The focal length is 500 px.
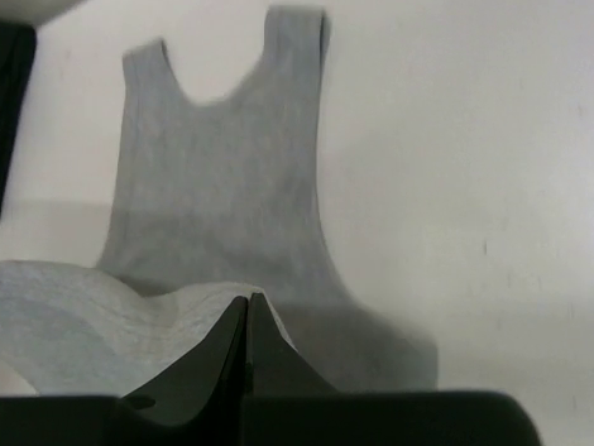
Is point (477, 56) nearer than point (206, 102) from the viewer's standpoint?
Yes

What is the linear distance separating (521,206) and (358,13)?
0.158m

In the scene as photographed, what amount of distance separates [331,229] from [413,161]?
65 mm

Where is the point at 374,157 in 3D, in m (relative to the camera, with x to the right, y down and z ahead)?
(0.047, -0.040, 0.308)

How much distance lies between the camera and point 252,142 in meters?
0.359

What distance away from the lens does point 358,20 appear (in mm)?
322

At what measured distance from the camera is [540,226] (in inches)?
10.13

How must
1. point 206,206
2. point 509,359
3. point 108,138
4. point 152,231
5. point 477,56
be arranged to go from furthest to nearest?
point 108,138 → point 152,231 → point 206,206 → point 477,56 → point 509,359

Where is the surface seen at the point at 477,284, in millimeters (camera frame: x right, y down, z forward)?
(96, 33, 270)

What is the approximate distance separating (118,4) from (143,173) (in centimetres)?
16.9

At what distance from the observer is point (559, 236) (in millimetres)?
252

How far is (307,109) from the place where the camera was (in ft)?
1.102

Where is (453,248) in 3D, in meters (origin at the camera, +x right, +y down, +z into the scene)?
(0.086, 0.014, 0.279)

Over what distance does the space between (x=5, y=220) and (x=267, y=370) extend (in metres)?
0.554

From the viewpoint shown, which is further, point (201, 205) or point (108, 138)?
point (108, 138)

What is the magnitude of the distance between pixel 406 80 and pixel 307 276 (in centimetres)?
13.4

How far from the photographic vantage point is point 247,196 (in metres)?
0.358

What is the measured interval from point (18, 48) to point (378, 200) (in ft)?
1.449

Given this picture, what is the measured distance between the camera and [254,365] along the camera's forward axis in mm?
91

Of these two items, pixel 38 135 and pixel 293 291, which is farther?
pixel 38 135

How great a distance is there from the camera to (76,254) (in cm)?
46.2

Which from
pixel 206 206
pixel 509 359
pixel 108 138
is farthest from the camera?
pixel 108 138

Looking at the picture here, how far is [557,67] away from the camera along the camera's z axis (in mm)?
260
